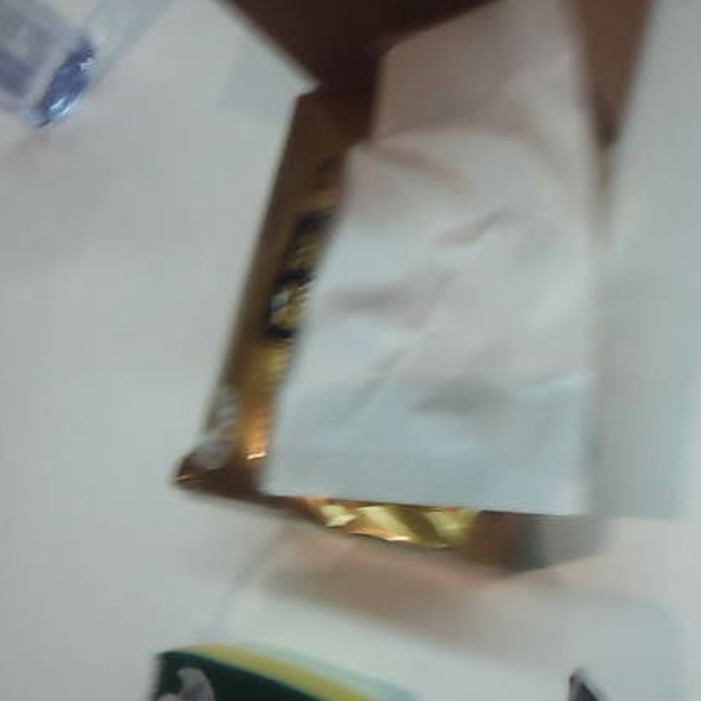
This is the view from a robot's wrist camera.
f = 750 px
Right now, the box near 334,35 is 0.197 m from the gripper tips.
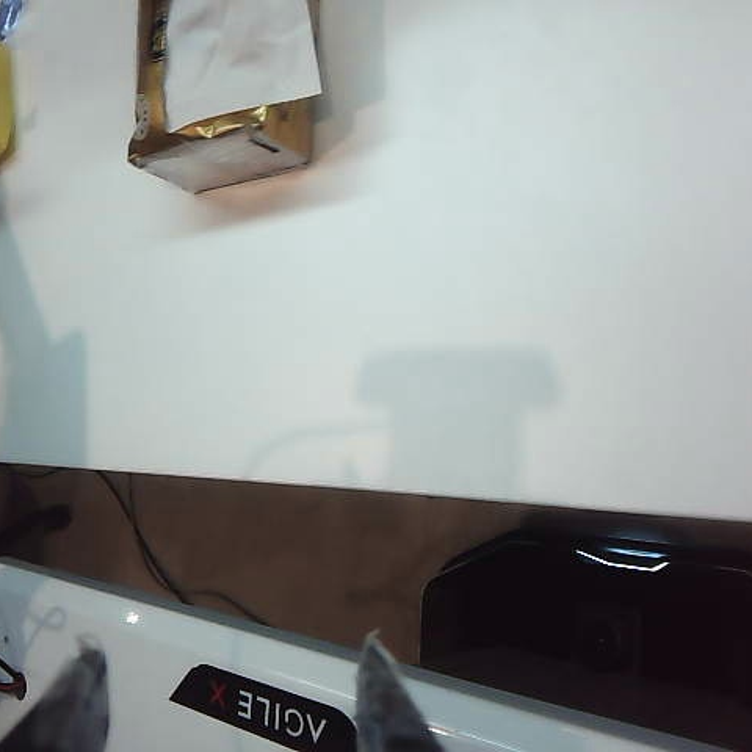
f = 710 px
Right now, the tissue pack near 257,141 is 0.317 m from the gripper tips.
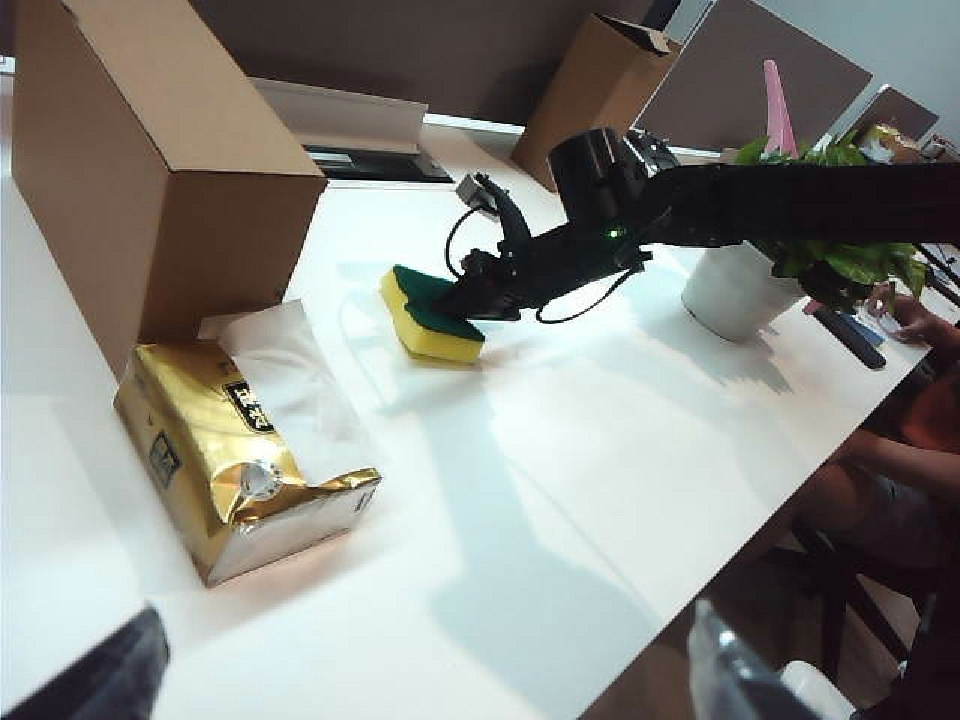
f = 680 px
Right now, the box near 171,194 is 0.319 m from the gripper tips.
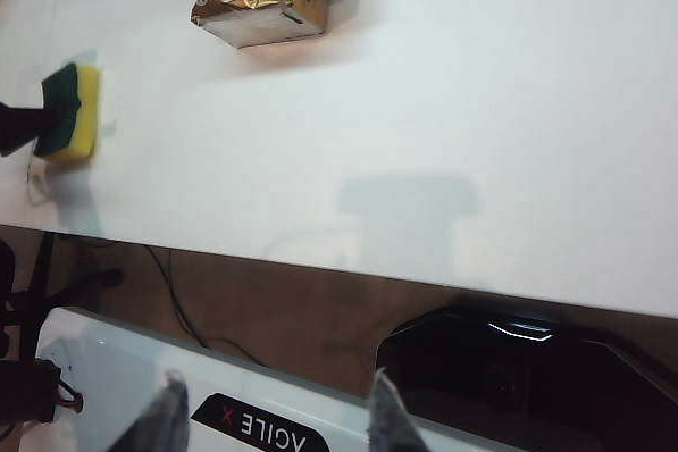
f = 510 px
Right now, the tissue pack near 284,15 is 0.318 m from the gripper tips.
